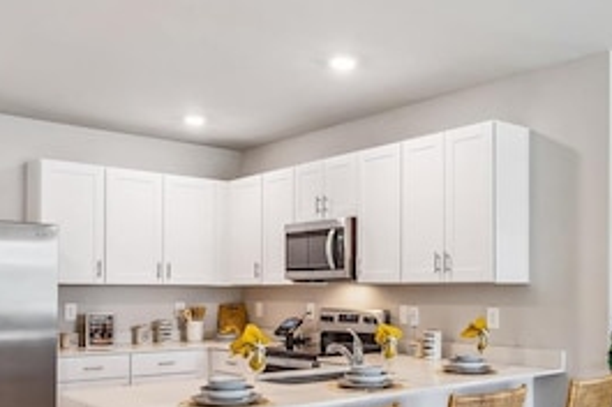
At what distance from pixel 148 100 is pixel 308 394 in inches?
113

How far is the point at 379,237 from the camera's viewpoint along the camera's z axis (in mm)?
4658

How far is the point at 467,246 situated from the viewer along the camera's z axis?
3.99 metres

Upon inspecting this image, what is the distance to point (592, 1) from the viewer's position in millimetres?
3179

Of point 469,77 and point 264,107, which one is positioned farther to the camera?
point 264,107

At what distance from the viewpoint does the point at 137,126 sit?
6.05 metres

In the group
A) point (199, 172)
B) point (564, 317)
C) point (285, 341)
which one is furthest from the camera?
point (199, 172)

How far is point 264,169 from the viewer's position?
6.60 meters

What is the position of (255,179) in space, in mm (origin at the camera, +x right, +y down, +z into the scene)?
(-378, -178, 6004)

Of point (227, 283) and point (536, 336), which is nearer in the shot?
point (536, 336)

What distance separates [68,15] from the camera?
375cm

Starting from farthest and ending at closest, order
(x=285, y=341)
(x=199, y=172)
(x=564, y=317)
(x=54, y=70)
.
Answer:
(x=199, y=172), (x=285, y=341), (x=54, y=70), (x=564, y=317)

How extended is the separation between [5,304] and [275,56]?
7.90 feet

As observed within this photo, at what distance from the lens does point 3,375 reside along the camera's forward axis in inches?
192

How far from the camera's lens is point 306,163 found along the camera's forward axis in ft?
19.4

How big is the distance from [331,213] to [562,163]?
174 cm

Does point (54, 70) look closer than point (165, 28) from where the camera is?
No

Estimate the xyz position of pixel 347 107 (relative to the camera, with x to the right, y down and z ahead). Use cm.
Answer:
(32, -67, 520)

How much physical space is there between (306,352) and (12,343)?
6.25 ft

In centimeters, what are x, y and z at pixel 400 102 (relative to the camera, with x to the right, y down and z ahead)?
(68, -69, 502)

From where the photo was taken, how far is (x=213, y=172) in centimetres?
681

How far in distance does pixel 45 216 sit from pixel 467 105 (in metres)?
3.14

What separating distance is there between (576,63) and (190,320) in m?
3.93
